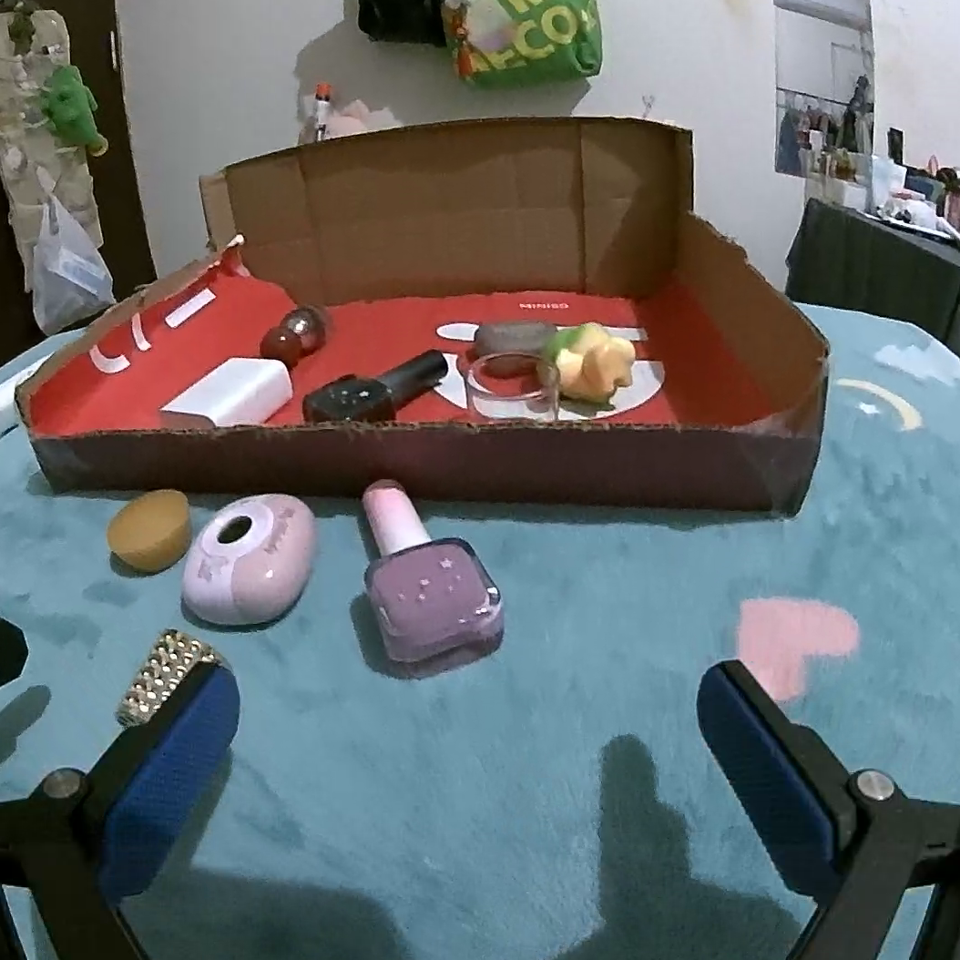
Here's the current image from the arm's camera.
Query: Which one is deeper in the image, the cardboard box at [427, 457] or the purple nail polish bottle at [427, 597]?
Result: It's the cardboard box.
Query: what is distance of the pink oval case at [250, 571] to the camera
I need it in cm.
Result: Its depth is about 16.1 cm.
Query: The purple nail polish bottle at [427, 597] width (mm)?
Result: That'd be about 34 mm.
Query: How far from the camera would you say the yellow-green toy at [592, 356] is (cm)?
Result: Roughly 24.1 cm from the viewpoint.
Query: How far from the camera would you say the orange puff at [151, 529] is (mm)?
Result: It's roughly 190 mm from the lens.
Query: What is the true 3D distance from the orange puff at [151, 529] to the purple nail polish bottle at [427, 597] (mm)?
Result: Close to 117 mm.
